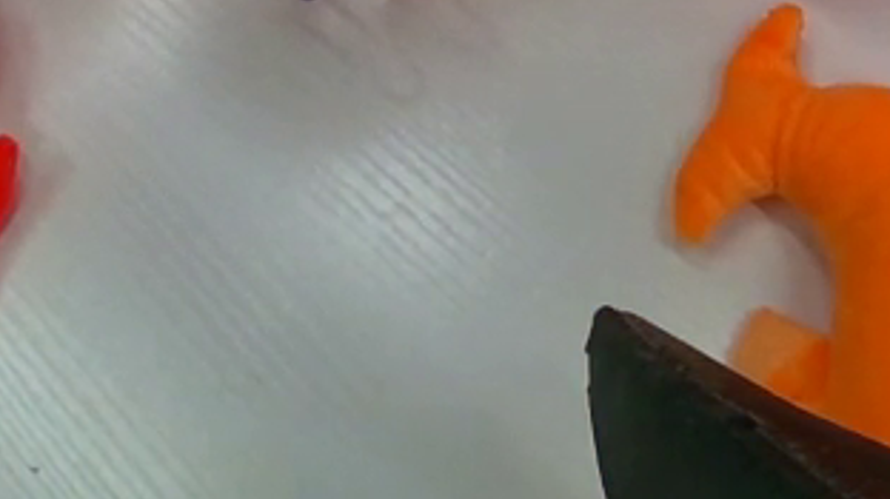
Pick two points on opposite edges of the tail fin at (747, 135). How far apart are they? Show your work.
True size: about 6.6 cm
Opposite edges: (699, 240), (803, 15)
Size in pixels = sqrt((803 - 699)^2 + (240 - 15)^2) = 248 px
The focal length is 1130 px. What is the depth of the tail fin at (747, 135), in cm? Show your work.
Distance = focal length * true size / size in pixels = 1130 * 6.6 / 248 = 30.1 cm
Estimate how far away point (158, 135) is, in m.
0.337
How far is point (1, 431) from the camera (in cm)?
32.6
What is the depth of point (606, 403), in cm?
14.1
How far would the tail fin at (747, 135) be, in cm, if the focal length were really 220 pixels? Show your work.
Distance = focal length * true size / size in pixels = 220 * 6.6 / 248 = 5.9 cm
